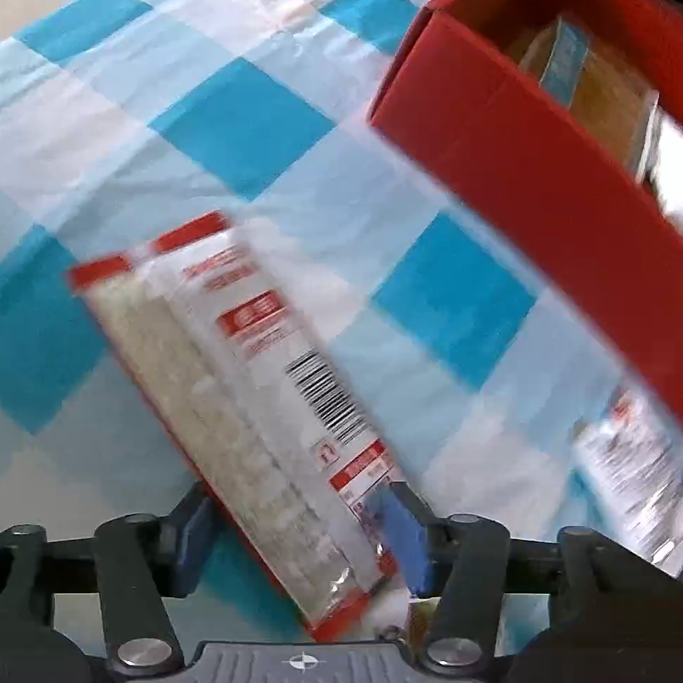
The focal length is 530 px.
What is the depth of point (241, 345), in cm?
17.6
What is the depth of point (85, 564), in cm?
9.2
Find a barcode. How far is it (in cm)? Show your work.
Position in the image: (309, 372)
Edges: (299, 357), (355, 435)
Size in the image = √((355 - 299)² + (435 - 357)²) = 96 px
Real size ≈ 3.3 cm
Distance = focal length · real size / size in the image = 530 · 3.3 / 96 = 18.2 cm
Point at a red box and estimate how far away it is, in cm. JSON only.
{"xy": [453, 102], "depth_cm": 17.5}
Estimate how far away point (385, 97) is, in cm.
19.6
